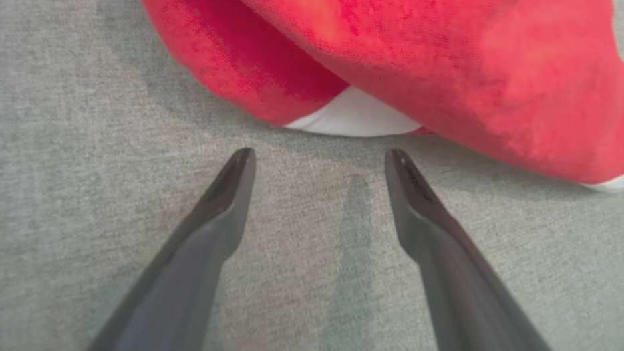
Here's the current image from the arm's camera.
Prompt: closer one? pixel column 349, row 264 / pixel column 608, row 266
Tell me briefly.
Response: Should be pixel column 349, row 264.

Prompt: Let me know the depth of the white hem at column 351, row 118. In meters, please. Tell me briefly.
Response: 0.107 m, roughly.

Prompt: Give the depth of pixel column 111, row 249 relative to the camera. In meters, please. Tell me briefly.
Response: 0.093 m, roughly.

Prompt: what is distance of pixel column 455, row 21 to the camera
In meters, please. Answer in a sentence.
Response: It's about 0.065 m away.

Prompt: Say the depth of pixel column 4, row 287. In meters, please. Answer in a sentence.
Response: The depth is 0.084 m.

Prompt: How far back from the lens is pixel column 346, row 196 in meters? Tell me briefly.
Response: Roughly 0.119 m from the viewpoint.

